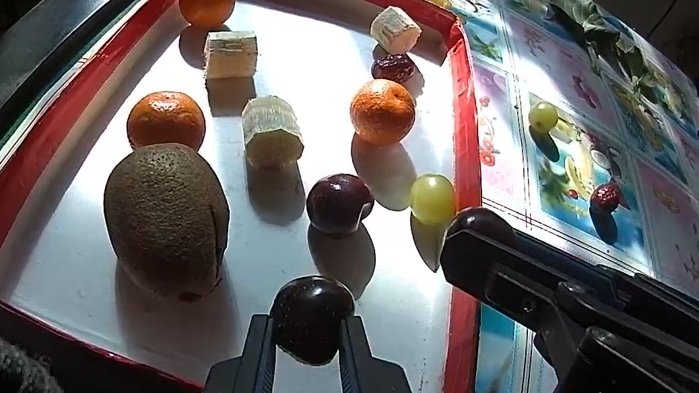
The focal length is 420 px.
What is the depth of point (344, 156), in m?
0.217
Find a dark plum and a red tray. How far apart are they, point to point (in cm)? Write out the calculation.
Dark plum: pixel (316, 318), depth ≈ 11.9 cm
Red tray: pixel (465, 141), depth ≈ 21.6 cm
Offset in the image plane ≈ 11.2 cm
Depth offset = 21.6 − 11.9 = 9.7 cm
Straight-line distance = √(offset in the image plane² + depth offset²) = √(11.2² + 9.7²) = 14.8 cm
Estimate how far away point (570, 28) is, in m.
0.421
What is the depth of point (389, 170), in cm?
21.9
